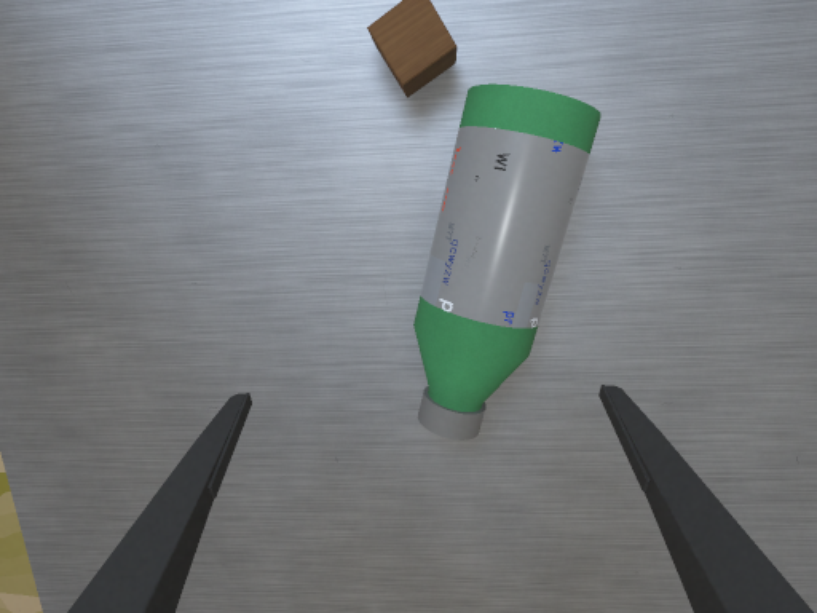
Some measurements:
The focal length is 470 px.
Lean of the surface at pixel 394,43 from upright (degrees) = 90°
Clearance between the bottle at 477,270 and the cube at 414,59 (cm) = 1.6 centimeters
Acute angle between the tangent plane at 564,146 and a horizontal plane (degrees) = 26°
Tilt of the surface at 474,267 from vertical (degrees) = 71°
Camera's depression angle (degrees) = 76°
